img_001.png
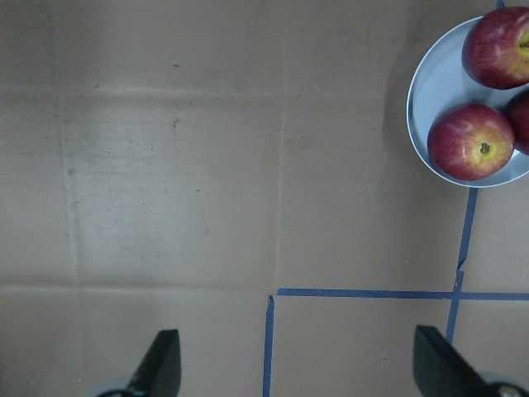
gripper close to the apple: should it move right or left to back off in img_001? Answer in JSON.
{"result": "left"}

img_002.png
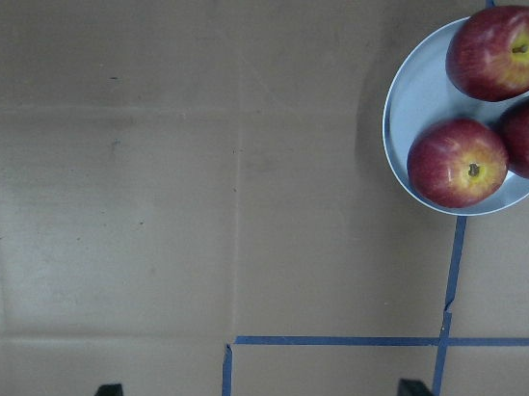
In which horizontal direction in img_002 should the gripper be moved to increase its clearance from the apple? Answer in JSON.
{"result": "left"}

